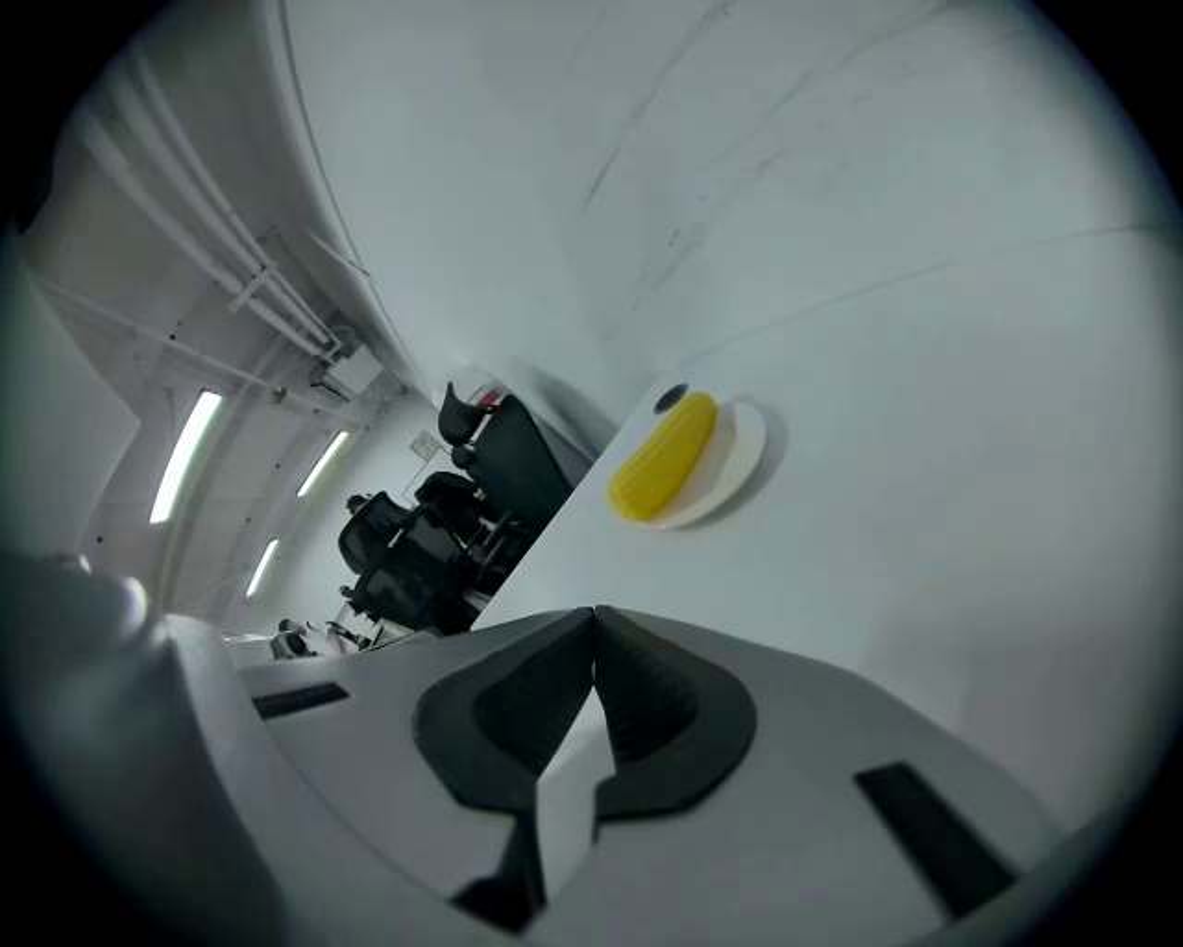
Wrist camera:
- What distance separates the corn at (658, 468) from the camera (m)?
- 0.252 m
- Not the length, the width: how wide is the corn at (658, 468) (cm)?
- 5.1 cm
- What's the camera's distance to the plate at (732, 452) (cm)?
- 23.4 cm
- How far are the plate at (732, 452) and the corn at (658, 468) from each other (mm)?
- 68 mm
